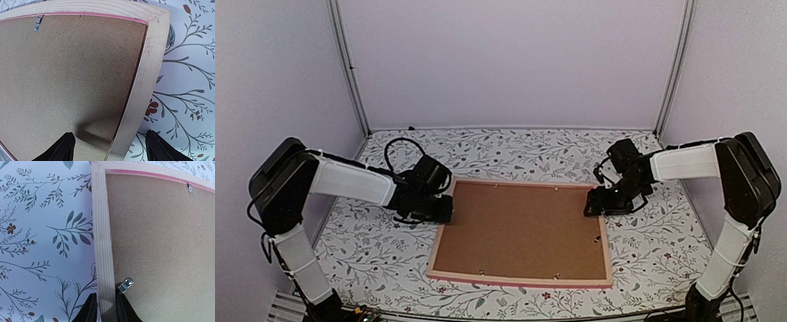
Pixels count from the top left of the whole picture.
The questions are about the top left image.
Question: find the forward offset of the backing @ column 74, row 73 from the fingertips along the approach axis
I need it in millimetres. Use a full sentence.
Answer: Along the gripper's pointing direction, the backing @ column 74, row 73 lies ahead of the fingertips by 28mm.

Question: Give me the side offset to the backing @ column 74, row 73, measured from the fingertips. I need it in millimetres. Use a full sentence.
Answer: With respect to the gripper tips, the lateral displacement of the backing @ column 74, row 73 is 31mm to the left.

